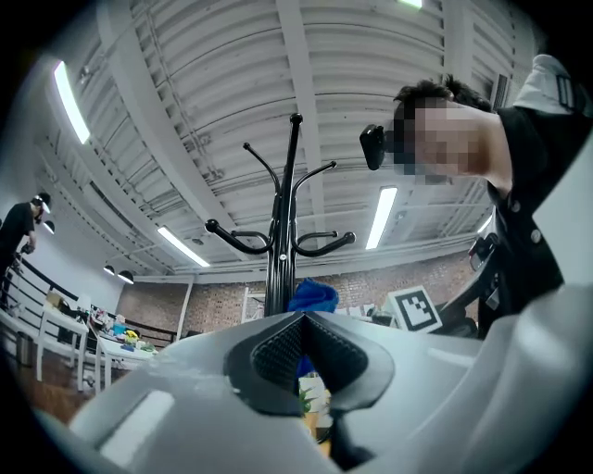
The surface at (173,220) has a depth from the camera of 216.2 centimeters.
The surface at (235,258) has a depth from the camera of 322.1 centimeters.
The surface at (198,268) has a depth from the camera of 309.2 centimeters.
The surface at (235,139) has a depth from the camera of 129.9 centimeters.
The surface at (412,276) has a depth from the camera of 251.5 centimeters.
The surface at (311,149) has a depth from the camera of 125.9 centimeters.
